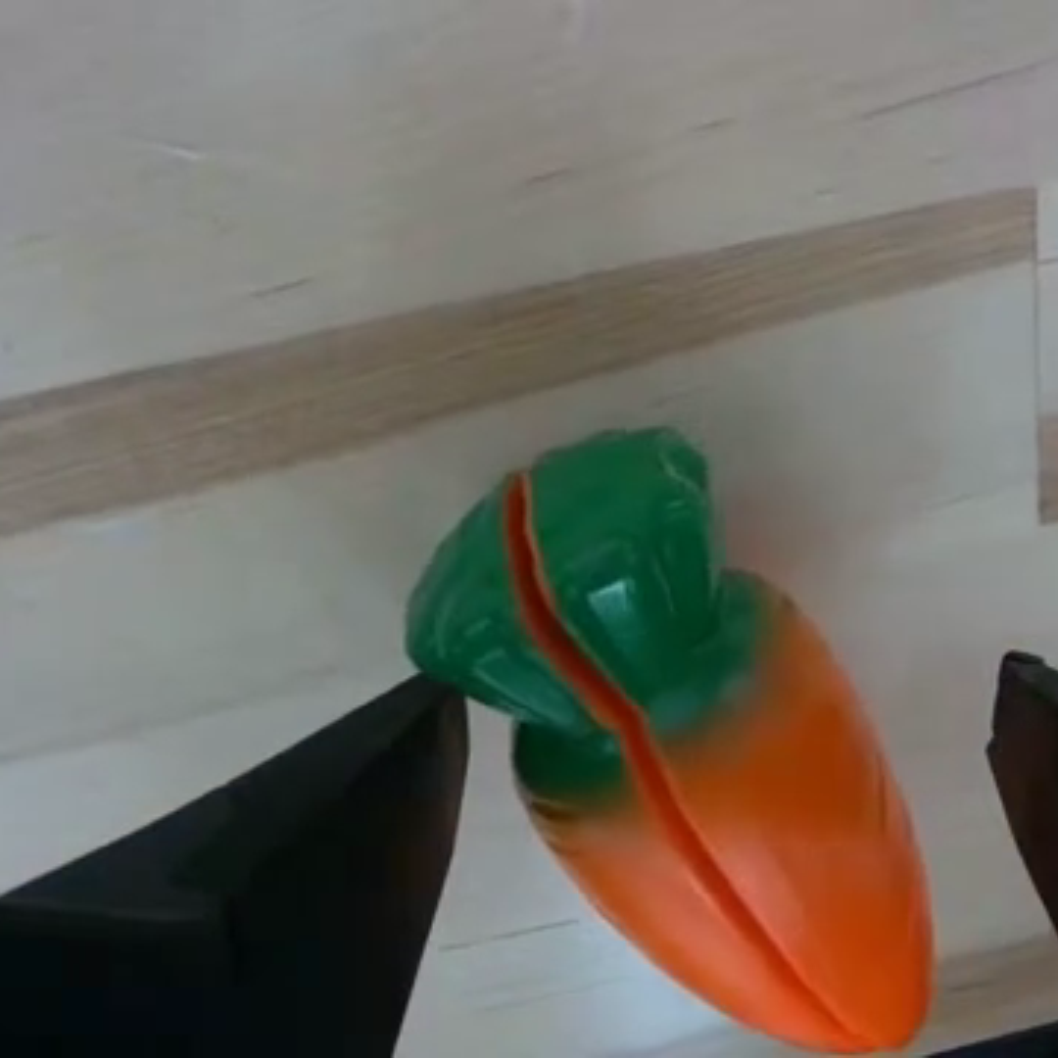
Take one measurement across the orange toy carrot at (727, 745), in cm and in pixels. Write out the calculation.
Real span ≈ 3.7 cm
Edge pixels: (563, 865), (839, 664)
Apparent span = √((839 - 563)² + (865 - 664)²) = 341 px
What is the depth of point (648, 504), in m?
0.10
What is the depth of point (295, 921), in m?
0.07
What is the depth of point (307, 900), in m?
0.07
